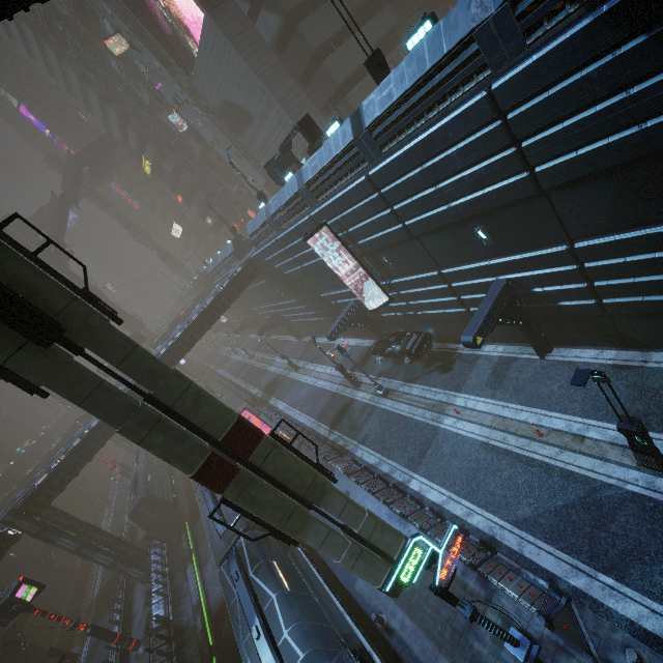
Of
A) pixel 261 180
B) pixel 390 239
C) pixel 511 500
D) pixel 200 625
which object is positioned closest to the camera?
pixel 511 500

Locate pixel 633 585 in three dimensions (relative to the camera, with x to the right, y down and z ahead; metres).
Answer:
(8.59, 7.23, 9.43)

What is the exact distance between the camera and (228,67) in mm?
29641

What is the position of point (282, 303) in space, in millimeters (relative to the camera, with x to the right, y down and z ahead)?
(-5460, -3161, 36781)

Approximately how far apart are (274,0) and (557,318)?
30.9m

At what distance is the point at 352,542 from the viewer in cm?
1272

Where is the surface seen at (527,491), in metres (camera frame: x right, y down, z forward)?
(7.64, 6.23, 12.90)

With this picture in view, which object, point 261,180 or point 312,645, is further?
point 261,180

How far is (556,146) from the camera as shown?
31.4ft

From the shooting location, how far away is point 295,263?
26.4 metres

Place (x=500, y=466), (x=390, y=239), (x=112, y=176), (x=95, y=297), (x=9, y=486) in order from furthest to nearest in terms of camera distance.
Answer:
(x=112, y=176) > (x=9, y=486) > (x=390, y=239) > (x=500, y=466) > (x=95, y=297)

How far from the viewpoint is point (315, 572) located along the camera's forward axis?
14750 millimetres

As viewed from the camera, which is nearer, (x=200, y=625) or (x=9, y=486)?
(x=200, y=625)

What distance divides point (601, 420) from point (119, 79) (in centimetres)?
5902

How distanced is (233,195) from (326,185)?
129ft

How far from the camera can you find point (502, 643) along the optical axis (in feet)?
34.3

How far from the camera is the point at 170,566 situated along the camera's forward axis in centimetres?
2753

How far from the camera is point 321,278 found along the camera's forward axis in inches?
1032

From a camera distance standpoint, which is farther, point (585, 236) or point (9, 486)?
point (9, 486)

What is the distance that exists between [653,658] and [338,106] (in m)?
36.3

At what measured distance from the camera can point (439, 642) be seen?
38.0ft

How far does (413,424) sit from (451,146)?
14.2m

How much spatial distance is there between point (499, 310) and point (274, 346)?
37.8 m
